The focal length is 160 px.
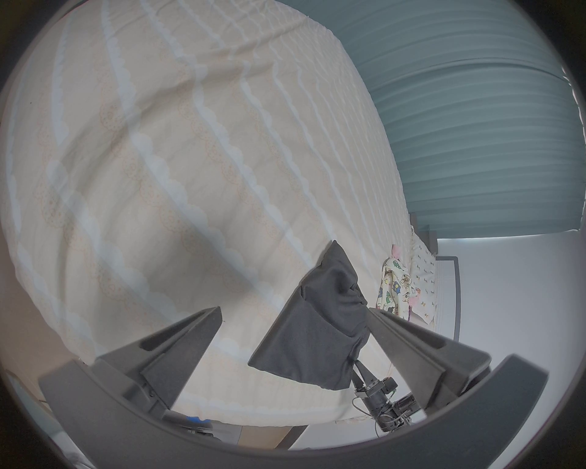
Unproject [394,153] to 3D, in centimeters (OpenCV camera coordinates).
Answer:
(94.4, -74.7, 119.8)

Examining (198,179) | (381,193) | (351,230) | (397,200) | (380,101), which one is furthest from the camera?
(380,101)

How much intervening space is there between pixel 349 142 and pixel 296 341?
0.466m

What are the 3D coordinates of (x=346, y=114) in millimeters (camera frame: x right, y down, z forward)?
(166, -364, 394)

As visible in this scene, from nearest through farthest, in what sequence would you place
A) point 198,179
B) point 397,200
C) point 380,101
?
point 198,179 < point 397,200 < point 380,101

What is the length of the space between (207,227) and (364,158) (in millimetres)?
502

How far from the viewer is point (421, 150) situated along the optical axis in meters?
1.029

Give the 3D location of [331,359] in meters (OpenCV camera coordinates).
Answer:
(0.079, 0.249, 0.261)

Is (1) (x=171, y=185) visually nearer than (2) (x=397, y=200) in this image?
Yes

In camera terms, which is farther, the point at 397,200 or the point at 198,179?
the point at 397,200

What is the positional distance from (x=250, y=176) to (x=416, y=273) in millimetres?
1284

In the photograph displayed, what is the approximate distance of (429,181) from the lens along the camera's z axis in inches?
45.41

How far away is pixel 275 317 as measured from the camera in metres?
0.190

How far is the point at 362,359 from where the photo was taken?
416 millimetres

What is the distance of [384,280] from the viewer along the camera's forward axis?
1.668 feet

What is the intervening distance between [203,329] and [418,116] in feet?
5.491

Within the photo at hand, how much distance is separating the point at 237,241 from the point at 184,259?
0.186 feet

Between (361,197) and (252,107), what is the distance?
1.118ft

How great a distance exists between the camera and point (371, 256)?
0.432m

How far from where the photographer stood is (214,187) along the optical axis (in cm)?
14.7

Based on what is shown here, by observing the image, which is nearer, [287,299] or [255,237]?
[255,237]

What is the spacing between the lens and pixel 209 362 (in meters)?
0.125

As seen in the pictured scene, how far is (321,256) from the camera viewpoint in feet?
0.854
